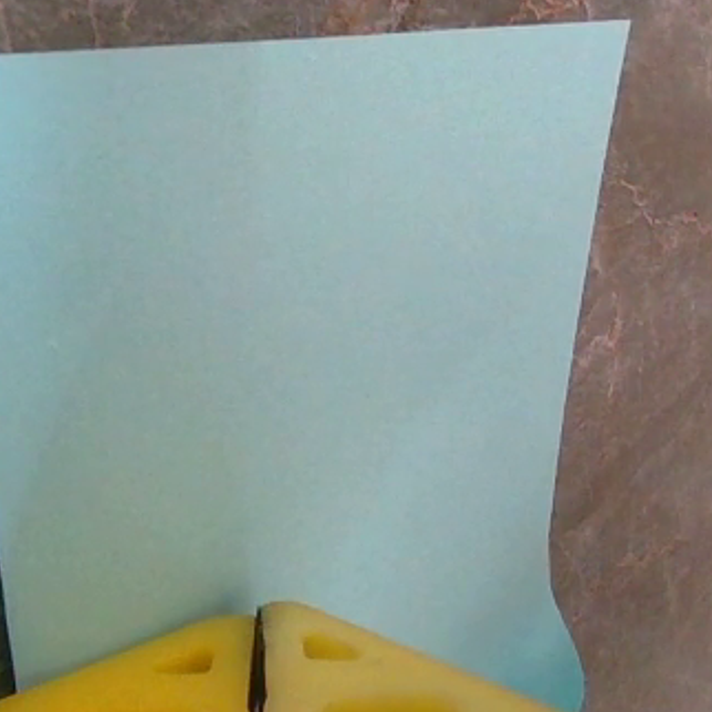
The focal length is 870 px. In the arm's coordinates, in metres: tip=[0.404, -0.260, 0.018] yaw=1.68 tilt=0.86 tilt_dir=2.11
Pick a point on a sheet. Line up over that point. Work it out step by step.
Sheet: pixel (277, 352)
Where the gripper would land: (229, 639)
Gap right in the picture ~ 0.007 m
Gap up in the picture ~ 0.031 m
Picture right, in the arm's axes = (cos(yaw), sin(yaw)) = (cos(1.68), sin(1.68)) = (-0.109, 0.994)
Picture up, in the arm's axes = (-sin(yaw), cos(yaw)) = (-0.994, -0.109)
Move = gap right * picture right + gap up * picture up = 0.007 * (-0.109, 0.994) + 0.031 * (-0.994, -0.109) = (-0.032, 0.004) m
New position = tip + move = (0.404, -0.260) + (-0.032, 0.004) = (0.372, -0.256) m
Distance to move = sqrt((-0.032)**2 + 0.004**2) = 0.032 m
Lined up before moving (within 0.02 m)? 0.032 >= 0.02, so no
